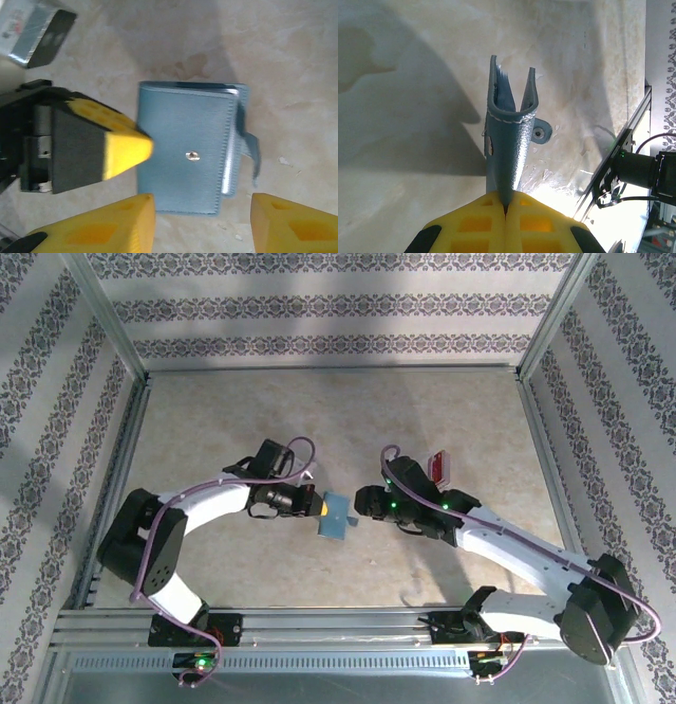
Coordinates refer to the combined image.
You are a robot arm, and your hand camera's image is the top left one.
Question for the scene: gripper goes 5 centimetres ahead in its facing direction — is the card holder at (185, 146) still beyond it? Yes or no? yes
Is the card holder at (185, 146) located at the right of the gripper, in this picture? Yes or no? no
